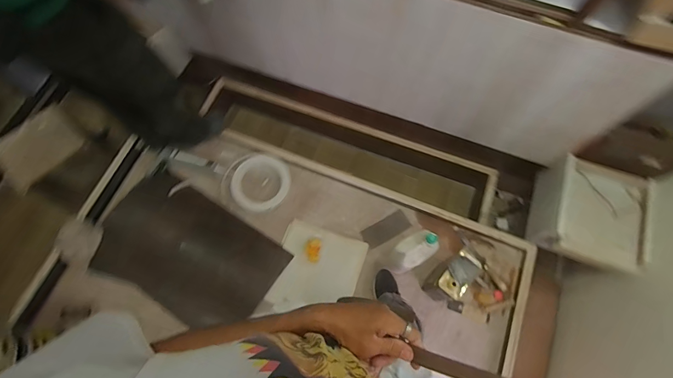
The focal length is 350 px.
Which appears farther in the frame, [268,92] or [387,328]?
[268,92]

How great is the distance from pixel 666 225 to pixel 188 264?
1.841 meters

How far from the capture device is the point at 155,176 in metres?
1.536

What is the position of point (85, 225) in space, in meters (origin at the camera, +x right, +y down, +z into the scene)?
(-1.079, 0.159, 1.489)

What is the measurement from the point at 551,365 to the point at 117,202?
2144mm

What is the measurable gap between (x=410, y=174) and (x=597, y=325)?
1.064 metres

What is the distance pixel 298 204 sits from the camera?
1521 mm

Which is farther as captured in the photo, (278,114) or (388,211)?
(278,114)

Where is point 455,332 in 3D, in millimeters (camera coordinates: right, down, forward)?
(482, 584, 1409)

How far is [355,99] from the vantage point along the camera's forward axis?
5.451ft

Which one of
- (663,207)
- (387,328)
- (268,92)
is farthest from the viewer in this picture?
(268,92)

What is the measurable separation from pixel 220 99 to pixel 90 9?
3.503 ft

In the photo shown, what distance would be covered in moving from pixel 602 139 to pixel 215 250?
1580 millimetres

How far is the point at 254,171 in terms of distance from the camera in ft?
5.154

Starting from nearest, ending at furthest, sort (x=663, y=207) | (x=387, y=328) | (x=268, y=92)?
(x=387, y=328) < (x=663, y=207) < (x=268, y=92)

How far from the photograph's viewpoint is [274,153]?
161.2cm

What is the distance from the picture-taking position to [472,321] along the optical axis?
140.7cm

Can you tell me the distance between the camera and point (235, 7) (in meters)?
1.443

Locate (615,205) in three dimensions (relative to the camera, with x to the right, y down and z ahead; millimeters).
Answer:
(1096, 66, 1364)

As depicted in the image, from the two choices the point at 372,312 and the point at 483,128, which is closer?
the point at 372,312

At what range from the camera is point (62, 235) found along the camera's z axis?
1.445 m

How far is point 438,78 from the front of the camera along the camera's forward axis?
1.387 meters

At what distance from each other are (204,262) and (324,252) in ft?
1.642
